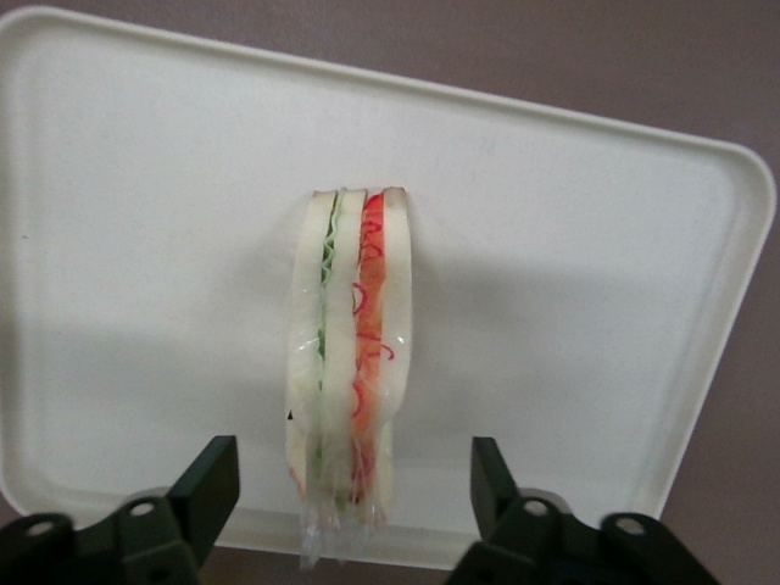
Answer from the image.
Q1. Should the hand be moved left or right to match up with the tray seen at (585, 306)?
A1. right

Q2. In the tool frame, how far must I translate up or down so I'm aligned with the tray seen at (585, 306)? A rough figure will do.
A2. up: 3 centimeters

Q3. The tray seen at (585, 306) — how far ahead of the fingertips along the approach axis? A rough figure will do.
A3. 10 centimeters

